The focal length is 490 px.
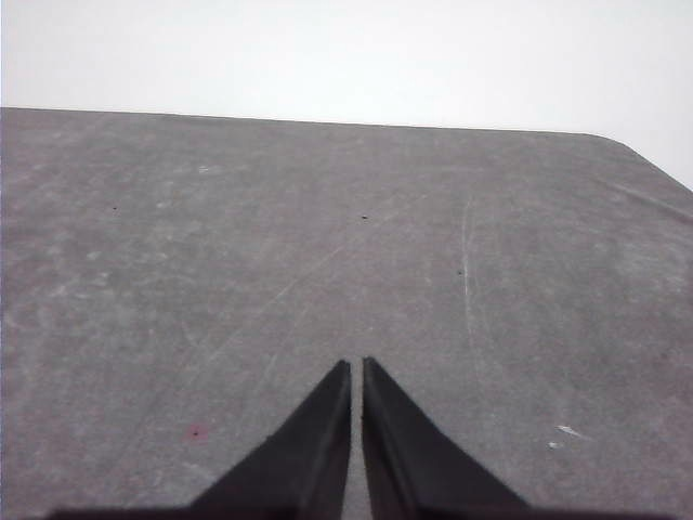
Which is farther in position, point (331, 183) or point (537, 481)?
point (331, 183)

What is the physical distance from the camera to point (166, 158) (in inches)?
21.78

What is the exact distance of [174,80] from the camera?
669 mm

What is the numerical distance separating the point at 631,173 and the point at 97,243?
0.58 metres

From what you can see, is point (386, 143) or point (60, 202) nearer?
point (60, 202)

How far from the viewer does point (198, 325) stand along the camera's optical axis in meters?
0.32

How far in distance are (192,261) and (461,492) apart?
0.34m

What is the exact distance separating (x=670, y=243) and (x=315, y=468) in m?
0.48

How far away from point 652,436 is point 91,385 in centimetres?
30.4

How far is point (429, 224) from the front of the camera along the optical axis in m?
0.45

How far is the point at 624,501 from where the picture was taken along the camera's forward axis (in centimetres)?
22.9

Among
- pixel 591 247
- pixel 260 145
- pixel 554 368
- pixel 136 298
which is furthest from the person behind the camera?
pixel 260 145

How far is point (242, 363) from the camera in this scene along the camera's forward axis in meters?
0.29

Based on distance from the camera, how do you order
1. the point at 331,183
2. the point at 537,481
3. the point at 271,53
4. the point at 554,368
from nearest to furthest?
the point at 537,481 < the point at 554,368 < the point at 331,183 < the point at 271,53

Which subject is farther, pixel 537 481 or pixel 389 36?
pixel 389 36

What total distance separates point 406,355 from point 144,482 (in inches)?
6.13

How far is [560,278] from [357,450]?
0.747 feet

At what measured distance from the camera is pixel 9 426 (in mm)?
243

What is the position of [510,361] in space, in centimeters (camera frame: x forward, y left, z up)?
(30.4, -9.6, -6.4)

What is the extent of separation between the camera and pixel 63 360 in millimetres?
284

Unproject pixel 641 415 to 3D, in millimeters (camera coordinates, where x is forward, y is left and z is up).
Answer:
(274, -159, -87)

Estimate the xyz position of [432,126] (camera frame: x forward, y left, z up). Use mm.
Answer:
(703, -110, 190)

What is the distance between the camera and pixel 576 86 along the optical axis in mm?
672
